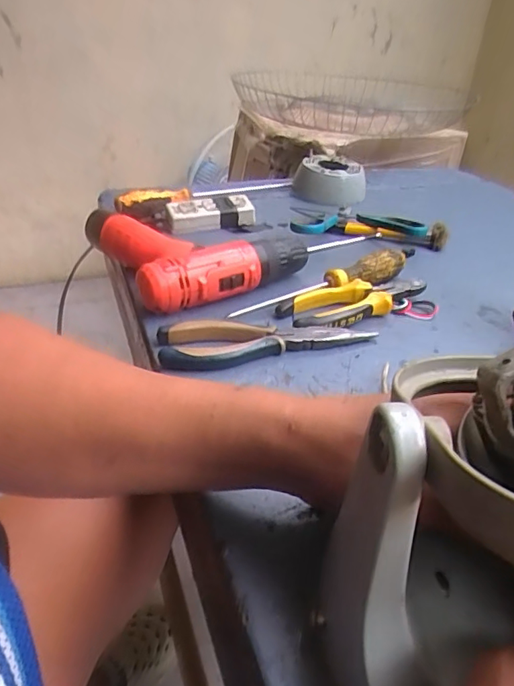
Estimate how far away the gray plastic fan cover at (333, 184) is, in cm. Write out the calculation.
Edge pixels: (292, 181), (366, 181)
Physical size parallel to the image plane ≈ 11.4 cm
Apparent size = 366 − 292 = 74 px
Focal length ≈ 520 px
Distance = focal length × physical size ÷ apparent size = 520 × 11.4 ÷ 74 = 80.1 cm
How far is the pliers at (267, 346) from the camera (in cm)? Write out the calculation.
Edge pixels: (164, 370), (371, 332)
Physical size parallel to the image plane ≈ 18.1 cm
Apparent size = √((371 − 164)² + (370 − 332)²) = 210 px
Distance = focal length × physical size ÷ apparent size = 520 × 18.1 ÷ 210 = 44.8 cm
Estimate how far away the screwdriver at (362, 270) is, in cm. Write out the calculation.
Edge pixels: (233, 318), (406, 249)
Physical size parallel to the image plane ≈ 18.8 cm
Apparent size = √((406 − 233)² + (318 − 249)²) = 186 px
Distance = focal length × physical size ÷ apparent size = 520 × 18.8 ÷ 186 = 52.6 cm
